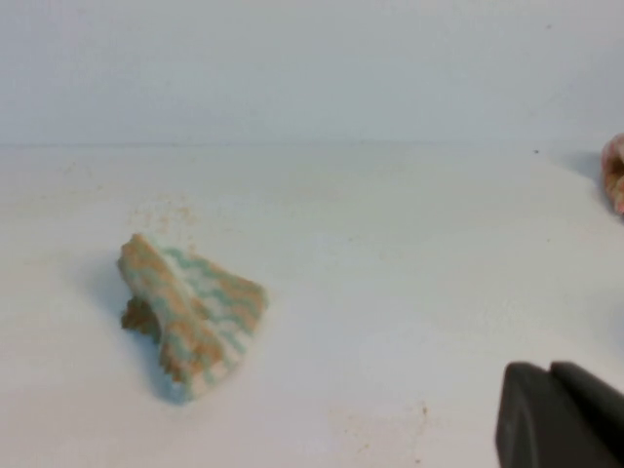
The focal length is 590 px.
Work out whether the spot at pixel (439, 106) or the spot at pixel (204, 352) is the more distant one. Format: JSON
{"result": "spot at pixel (439, 106)"}
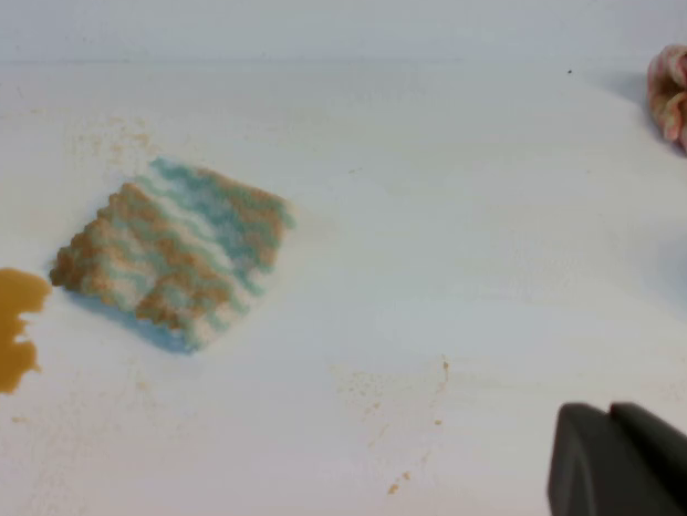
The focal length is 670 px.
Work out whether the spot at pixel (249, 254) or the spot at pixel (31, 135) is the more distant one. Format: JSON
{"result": "spot at pixel (31, 135)"}
